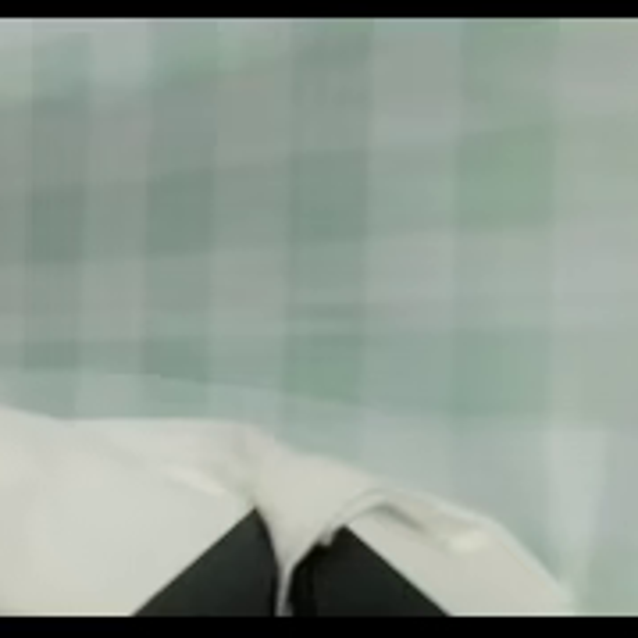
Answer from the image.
Find the depth of the spot at pixel x=83, y=333. [cm]
42.6 centimetres
nearer the camera? the spot at pixel x=482, y=415 or the spot at pixel x=147, y=58
The spot at pixel x=482, y=415
Along the viewing direction, how far away is the spot at pixel x=276, y=98 in cm?
39.2 centimetres
I'd like the distance from the camera to the spot at pixel x=308, y=440. [cm]
37.3 centimetres
